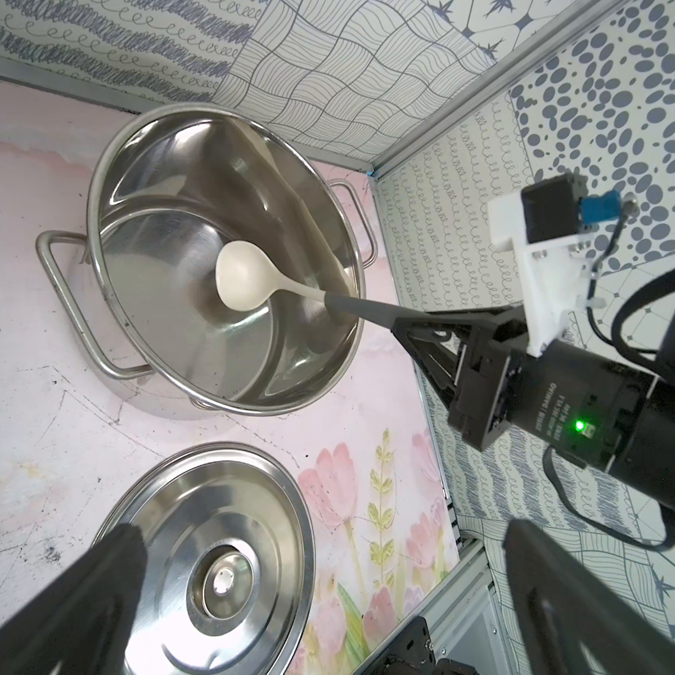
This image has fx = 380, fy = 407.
- Sideways distance, fingertips to the shiny steel stockpot at (165, 402)?
- 171 mm to the left.
- Would moving the gripper 540 mm in its pointing direction leave it still before the shiny steel stockpot at (165, 402)? Reply YES or NO.
- NO.
